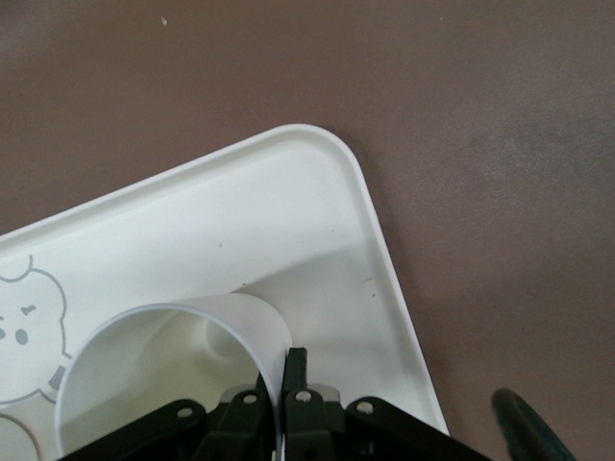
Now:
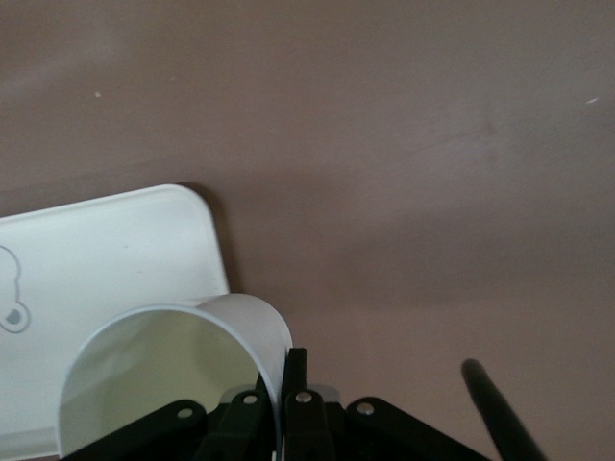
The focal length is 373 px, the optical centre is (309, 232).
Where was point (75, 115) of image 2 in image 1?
[134, 61]
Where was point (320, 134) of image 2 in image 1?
[521, 14]
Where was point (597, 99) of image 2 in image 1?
out of view
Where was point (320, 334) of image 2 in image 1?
[566, 356]
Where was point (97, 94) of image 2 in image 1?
[164, 21]
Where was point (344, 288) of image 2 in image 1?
[600, 267]
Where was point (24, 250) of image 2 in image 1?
[71, 272]
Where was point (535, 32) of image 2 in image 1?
out of view
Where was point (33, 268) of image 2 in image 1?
[84, 298]
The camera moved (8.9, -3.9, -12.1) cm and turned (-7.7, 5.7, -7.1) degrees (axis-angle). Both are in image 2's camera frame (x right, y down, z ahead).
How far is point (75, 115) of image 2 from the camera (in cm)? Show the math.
In image 1: (134, 61)
Lens distortion: small
Corrected for the turn = (134, 61) rotated by (7.7, -5.7, 7.1) degrees = (99, -42)
Parallax in y = -42 − 115 = -157 px
Pixels from centre = -42 − 232 = -274 px
Depth = (focal length × move down − pixels from centre × move ahead) ÷ parallax = (373 × (-3.9) − (-274) × (-12.1)) ÷ (-157) = (-1454.7 − 3315.4) ÷ (-157) = -4770.1 ÷ (-157) = 30.4 cm
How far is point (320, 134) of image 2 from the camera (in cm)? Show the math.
In image 1: (521, 14)
Lens distortion: small
Corrected for the turn = (521, 14) rotated by (7.7, -5.7, 7.1) degrees = (519, -17)
Parallax in x = 519 − 320 = 199 px
Pixels from centre = 519 − 309 = 210 px
Depth = (focal length × move right − pixels from centre × move ahead) ÷ parallax = (373 × 8.9 − 210 × (-12.1)) ÷ 199 = (3319.7 − (-2541)) ÷ 199 = 5860.7 ÷ 199 = 29.5 cm
